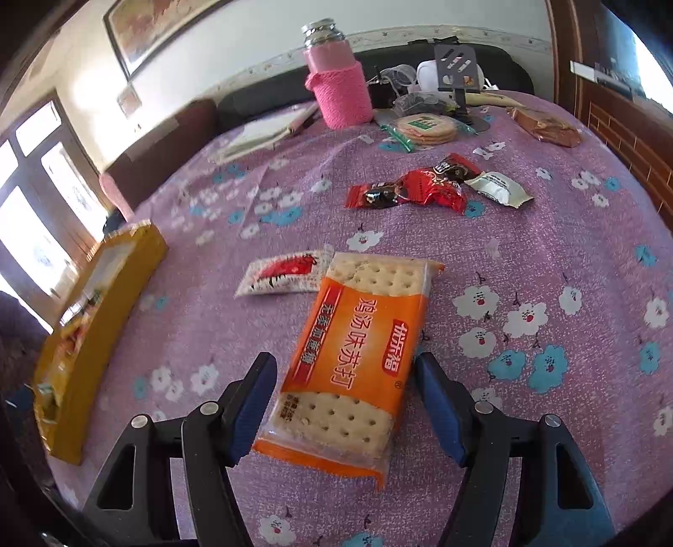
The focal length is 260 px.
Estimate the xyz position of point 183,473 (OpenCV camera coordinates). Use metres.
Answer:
(-0.104, 0.119, 0.111)

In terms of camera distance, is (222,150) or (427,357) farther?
(222,150)

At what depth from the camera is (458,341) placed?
126mm

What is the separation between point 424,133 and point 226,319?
282 millimetres

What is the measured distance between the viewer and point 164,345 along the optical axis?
0.180 m

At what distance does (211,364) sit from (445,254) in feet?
0.581

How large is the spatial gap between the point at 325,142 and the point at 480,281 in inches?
10.97

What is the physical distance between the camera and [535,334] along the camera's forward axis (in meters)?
0.110

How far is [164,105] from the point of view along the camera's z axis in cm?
136.3

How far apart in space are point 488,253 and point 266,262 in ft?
0.542

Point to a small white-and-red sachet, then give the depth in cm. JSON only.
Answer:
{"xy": [281, 275], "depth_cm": 17.7}

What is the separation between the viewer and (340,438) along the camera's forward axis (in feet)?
0.319

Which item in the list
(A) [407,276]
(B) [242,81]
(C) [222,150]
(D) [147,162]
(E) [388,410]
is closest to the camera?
(E) [388,410]

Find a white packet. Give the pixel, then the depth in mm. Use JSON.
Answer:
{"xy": [498, 187], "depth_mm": 166}

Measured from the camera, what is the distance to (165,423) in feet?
0.214

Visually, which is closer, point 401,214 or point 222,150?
point 401,214

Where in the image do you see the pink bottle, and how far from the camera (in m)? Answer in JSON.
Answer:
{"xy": [339, 84], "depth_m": 0.280}

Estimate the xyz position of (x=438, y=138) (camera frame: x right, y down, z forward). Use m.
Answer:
(0.112, -0.177, 0.250)

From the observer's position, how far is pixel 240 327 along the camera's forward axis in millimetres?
171

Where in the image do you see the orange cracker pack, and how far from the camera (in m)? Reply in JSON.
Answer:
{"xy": [357, 353], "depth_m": 0.118}

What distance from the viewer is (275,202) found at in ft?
0.833
